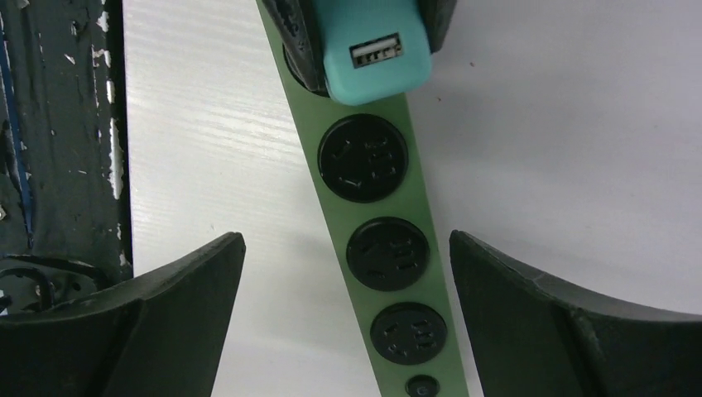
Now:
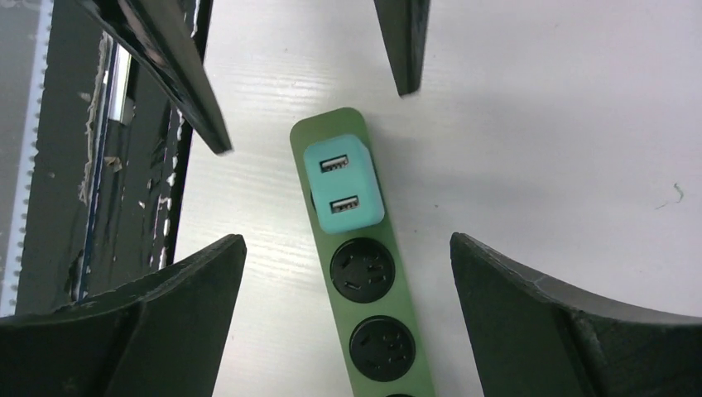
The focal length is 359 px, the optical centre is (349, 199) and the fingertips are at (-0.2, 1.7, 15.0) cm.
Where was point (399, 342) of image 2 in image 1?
[410, 249]
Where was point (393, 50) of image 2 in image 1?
out of view
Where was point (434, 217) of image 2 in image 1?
[465, 86]
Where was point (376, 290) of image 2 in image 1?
[381, 186]
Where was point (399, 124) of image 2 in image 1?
out of view
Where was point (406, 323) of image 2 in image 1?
[418, 224]
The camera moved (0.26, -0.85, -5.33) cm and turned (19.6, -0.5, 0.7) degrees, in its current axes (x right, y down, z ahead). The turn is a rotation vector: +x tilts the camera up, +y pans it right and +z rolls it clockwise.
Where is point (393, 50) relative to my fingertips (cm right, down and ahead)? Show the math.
Same point in image 1: out of view, so can't triangulate
Depth ≈ 13.1 cm
Right of the camera = (x − centre x) × depth / focal length = (393 − 349) × 13.1 / 359 = 1.6 cm
Down from the camera = (y − centre y) × depth / focal length = (50 − 199) × 13.1 / 359 = -5.4 cm
Offset = (right, down, depth) − fingertips = (1.6, -5.4, 13.1) − (-0.2, 1.7, 15.0) = (1.8, -7.1, -1.9) cm
Between the fingers? no
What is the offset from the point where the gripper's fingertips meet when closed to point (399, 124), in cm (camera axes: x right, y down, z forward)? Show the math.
Same point in image 1: out of view, so can't triangulate
Depth ≈ 22.9 cm
Right of the camera = (x − centre x) × depth / focal length = (399 − 349) × 22.9 / 359 = 3.2 cm
Down from the camera = (y − centre y) × depth / focal length = (124 − 199) × 22.9 / 359 = -4.8 cm
Offset = (right, down, depth) − fingertips = (3.2, -4.8, 22.9) − (-0.2, 1.7, 15.0) = (3.4, -6.5, 7.9) cm
Between the fingers? no
